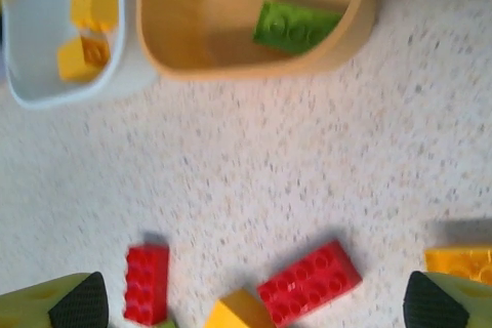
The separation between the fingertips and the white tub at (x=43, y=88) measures 0.356 metres.
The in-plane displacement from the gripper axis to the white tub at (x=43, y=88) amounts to 0.198 metres to the left and 0.048 metres down.
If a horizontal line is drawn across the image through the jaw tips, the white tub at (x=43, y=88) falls above it.
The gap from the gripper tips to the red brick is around 0.176 metres.
